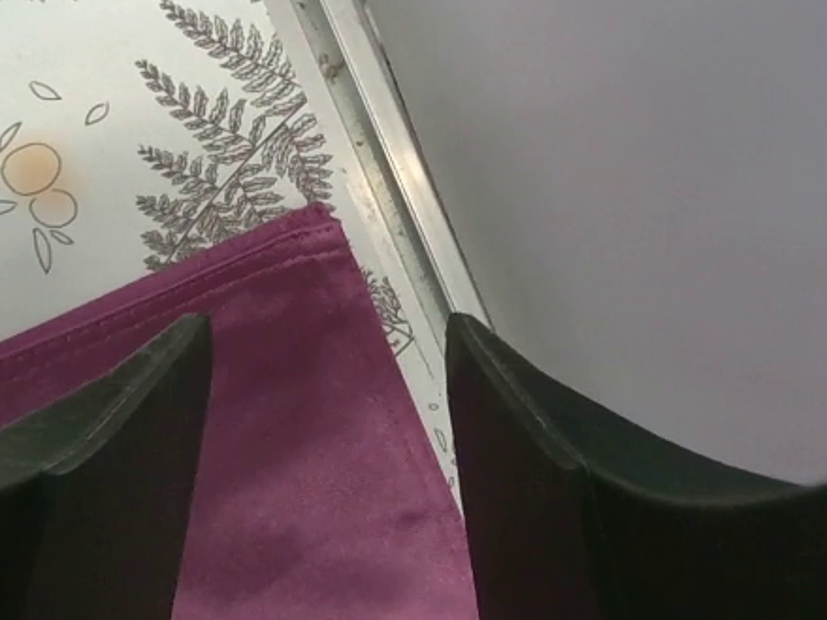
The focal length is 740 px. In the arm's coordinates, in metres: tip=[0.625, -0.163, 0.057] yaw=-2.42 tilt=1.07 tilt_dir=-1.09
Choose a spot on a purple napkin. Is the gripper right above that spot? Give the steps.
Purple napkin: pixel (326, 568)
Going straight down, the gripper lands at: (271, 334)
Error right in the image ~ 0.016 m
Error up in the image ~ -0.057 m
Image right, in the arm's axes = (cos(yaw), sin(yaw)) = (cos(-2.42), sin(-2.42)) = (-0.751, -0.661)
Image up, in the arm's axes = (-sin(yaw), cos(yaw)) = (0.661, -0.751)
Move = error right * image right + error up * image up = 0.016 * (-0.751, -0.661) + (-0.057) * (0.661, -0.751) = (-0.050, 0.032) m
Goal = tip + move = (0.625, -0.163) + (-0.050, 0.032) = (0.575, -0.131) m
Length of the move = sqrt((-0.050)**2 + 0.032**2) = 0.059 m
Lined up (within 0.02 m)? 0.059 >= 0.02, so no
